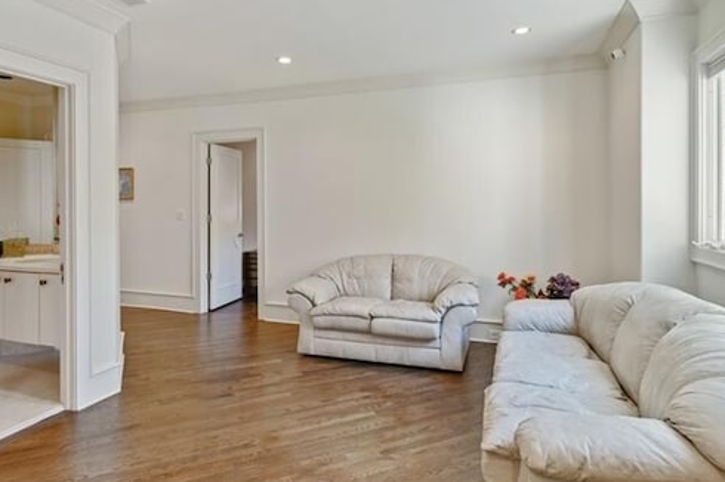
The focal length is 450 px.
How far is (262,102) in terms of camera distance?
5.08 m

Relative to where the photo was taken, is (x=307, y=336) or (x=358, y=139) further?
(x=358, y=139)

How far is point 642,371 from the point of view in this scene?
2.12 m

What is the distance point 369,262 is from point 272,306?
1.41m

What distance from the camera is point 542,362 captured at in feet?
8.18

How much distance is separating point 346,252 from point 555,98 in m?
2.54

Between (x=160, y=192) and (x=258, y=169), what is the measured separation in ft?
4.81

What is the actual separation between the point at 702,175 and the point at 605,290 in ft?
3.08

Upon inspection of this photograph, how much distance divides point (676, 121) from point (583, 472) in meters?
2.56

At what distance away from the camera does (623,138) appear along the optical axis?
3480mm

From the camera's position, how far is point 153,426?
2.77 metres

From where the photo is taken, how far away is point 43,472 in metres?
2.29

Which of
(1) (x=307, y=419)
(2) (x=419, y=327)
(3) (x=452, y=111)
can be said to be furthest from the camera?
(3) (x=452, y=111)

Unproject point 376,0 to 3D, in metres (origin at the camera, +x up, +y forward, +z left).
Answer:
(1.56, 2.84, -0.09)

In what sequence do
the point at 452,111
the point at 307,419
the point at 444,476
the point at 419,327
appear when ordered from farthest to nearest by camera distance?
the point at 452,111
the point at 419,327
the point at 307,419
the point at 444,476

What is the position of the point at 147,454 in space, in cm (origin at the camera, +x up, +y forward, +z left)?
(-113, 246, 115)

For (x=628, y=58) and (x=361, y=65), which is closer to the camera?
(x=628, y=58)

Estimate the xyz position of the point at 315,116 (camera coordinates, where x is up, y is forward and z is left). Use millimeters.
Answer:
(1391, 4904, 518)

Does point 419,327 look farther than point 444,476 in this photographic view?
Yes

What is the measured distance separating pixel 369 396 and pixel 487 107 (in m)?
2.87

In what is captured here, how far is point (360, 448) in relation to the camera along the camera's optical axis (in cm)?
255

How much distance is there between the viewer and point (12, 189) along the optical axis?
186 inches

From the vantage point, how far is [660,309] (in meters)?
2.25
